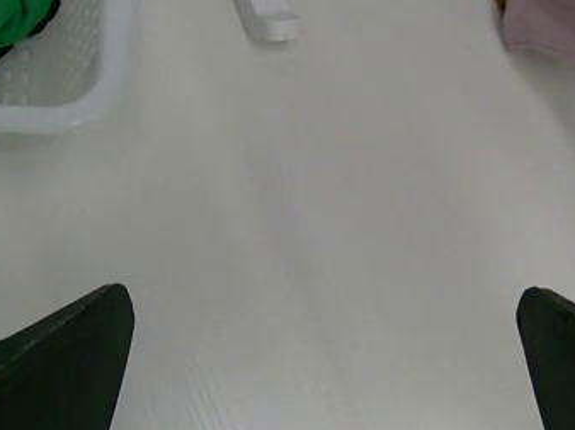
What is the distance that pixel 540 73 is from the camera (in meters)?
0.566

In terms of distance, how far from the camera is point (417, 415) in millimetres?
425

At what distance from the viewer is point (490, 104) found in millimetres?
534

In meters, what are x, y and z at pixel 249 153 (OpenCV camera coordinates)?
(-0.025, -0.041, 0.449)

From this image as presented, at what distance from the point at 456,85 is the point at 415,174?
9.6 centimetres

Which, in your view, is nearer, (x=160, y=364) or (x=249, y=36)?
(x=160, y=364)

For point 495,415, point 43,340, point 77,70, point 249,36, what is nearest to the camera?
point 43,340

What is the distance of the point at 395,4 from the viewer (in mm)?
537

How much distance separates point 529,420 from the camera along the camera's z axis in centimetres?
45.0

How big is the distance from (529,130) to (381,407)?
0.268m

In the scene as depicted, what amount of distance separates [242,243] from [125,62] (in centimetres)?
14.2

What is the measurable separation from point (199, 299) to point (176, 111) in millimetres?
127

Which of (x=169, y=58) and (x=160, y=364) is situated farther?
(x=169, y=58)

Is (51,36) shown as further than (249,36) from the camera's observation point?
No

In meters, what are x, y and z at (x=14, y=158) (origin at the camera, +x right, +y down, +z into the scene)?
(-0.159, -0.033, 0.399)

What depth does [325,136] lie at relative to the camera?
0.472 metres

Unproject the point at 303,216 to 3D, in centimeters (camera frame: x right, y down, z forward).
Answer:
(1.1, 0.1, 44.6)

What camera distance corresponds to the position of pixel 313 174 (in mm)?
459

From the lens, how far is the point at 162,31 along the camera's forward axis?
18.08 inches

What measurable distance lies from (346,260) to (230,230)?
81 millimetres

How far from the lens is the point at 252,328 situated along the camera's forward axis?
1.343 ft

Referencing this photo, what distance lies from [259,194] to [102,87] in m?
0.145

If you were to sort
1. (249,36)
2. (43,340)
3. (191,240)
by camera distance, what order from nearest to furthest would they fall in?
1. (43,340)
2. (191,240)
3. (249,36)
